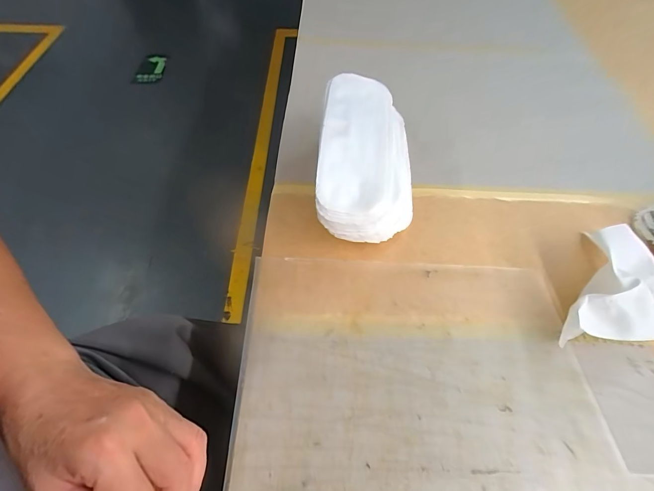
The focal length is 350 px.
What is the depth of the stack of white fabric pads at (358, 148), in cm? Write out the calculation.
Edge pixels: (360, 75), (359, 242)
True size ~ 18.4 cm
Apparent size = sqrt((360 - 359)**2 + (242 - 75)**2) = 167 px
Distance = focal length * true size / apparent size = 350 * 18.4 / 167 = 38.6 cm
